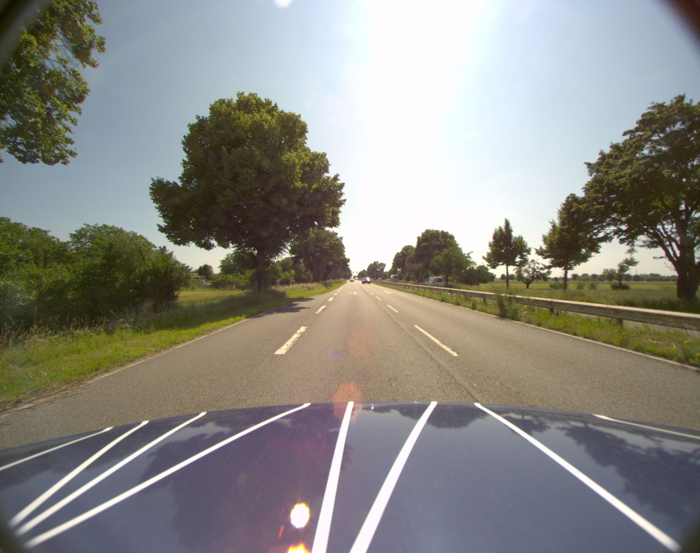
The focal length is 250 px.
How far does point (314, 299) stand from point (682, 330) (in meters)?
17.6

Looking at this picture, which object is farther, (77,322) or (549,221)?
(549,221)

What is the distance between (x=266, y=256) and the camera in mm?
18493

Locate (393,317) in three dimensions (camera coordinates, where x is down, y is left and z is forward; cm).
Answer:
(154, -171, 996)

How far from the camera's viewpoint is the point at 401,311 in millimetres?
11648

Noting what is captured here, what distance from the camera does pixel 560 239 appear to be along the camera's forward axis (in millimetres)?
24024

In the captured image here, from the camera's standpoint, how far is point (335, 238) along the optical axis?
49280mm

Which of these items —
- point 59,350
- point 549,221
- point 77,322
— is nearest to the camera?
point 59,350

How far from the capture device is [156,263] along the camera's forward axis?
18016 millimetres

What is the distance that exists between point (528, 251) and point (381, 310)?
31.0 m

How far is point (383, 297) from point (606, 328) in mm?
13532

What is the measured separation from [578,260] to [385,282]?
1109 inches

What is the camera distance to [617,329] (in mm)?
5449

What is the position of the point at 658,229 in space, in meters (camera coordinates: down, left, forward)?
(-3.11, -19.02, 15.25)

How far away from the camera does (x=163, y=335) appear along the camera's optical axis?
789 centimetres

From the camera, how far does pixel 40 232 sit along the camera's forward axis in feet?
177

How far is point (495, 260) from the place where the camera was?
111 ft

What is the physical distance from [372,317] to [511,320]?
16.1 feet

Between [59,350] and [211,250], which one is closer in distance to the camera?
[59,350]

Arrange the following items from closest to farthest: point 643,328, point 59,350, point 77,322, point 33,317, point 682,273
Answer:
1. point 643,328
2. point 59,350
3. point 33,317
4. point 77,322
5. point 682,273

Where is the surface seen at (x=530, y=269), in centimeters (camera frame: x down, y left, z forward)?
(-209, -3739, 5141)

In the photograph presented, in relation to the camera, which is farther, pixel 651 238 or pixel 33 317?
pixel 651 238

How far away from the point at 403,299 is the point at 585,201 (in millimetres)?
13571
